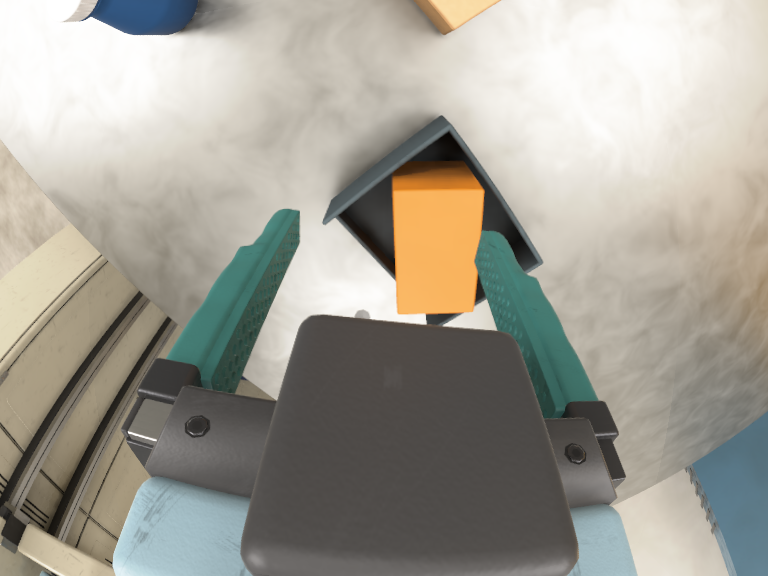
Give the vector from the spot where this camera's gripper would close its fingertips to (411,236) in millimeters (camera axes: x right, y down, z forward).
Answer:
(16, -11, 84)

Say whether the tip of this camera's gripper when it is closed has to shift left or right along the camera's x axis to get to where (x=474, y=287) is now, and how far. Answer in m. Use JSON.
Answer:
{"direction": "right", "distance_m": 0.064}

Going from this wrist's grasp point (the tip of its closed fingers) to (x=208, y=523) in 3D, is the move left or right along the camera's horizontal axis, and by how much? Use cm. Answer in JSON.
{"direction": "left", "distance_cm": 2.7}

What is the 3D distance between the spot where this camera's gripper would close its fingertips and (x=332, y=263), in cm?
19.5

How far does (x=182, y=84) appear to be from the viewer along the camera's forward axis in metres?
0.257

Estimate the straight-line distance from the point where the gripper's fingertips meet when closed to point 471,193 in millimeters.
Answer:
93

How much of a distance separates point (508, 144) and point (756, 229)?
0.378 metres

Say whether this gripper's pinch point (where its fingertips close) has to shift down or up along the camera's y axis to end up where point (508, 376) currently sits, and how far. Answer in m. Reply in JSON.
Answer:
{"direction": "down", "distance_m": 0.034}

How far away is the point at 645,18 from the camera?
0.687 feet

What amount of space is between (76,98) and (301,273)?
30.5 centimetres

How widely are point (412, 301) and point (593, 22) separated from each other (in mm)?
280

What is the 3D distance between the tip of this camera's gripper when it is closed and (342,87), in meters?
0.170

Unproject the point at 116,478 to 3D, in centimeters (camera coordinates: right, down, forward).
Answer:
(-60.3, 42.9, 62.2)

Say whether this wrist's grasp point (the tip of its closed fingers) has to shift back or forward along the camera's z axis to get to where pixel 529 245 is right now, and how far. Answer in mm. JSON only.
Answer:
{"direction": "forward", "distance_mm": 118}

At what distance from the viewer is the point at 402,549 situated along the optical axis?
26 mm

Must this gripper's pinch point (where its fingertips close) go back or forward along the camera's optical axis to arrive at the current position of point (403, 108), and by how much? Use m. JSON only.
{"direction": "forward", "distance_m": 0.108}

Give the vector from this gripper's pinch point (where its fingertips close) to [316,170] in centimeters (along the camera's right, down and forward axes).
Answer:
(-6.0, -7.6, 13.8)

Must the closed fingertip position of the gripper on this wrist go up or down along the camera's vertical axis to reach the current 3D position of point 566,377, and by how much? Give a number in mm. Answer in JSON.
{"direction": "down", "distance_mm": 47}

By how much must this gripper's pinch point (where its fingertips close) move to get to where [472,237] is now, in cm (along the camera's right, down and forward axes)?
(5.8, -1.1, 8.4)

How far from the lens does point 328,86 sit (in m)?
0.265
